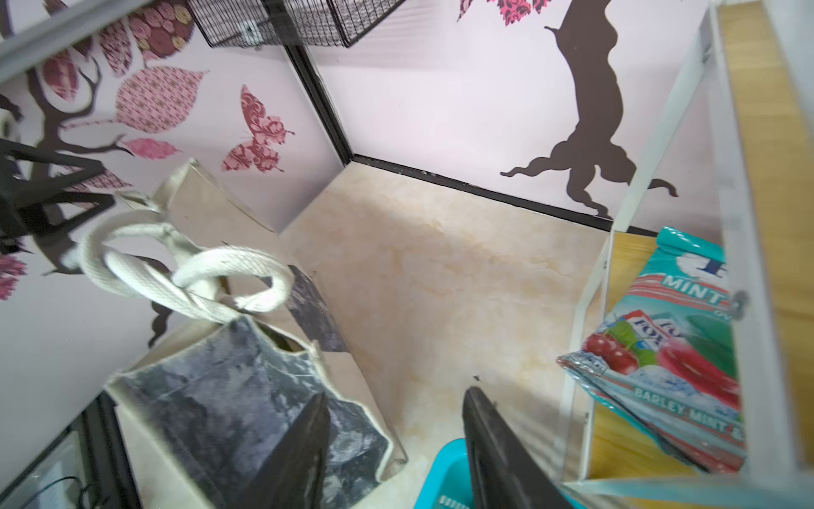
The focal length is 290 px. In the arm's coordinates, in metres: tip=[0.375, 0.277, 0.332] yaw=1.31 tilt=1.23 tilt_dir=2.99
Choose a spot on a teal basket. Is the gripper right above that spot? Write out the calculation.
Teal basket: at (447, 486)
Spot straight below the gripper: (466, 479)
Error right in the picture ≈ -0.016 m
Error up in the picture ≈ -0.005 m
Picture right, in the arm's axes = (cos(yaw), sin(yaw)) = (cos(1.31), sin(1.31)) = (0.258, 0.966)
Picture up, in the arm's axes = (-sin(yaw), cos(yaw)) = (-0.966, 0.258)
Move = error right × picture right + error up × picture up = -0.016 × (0.258, 0.966) + (-0.005) × (-0.966, 0.258) = (0.001, -0.017) m
New position = tip + move = (0.375, 0.277) + (0.001, -0.017) = (0.376, 0.260) m
Distance to move = √(0.001² + (-0.017)²) = 0.017 m
Lined up (within 0.02 m)? 0.017 < 0.02, so yes
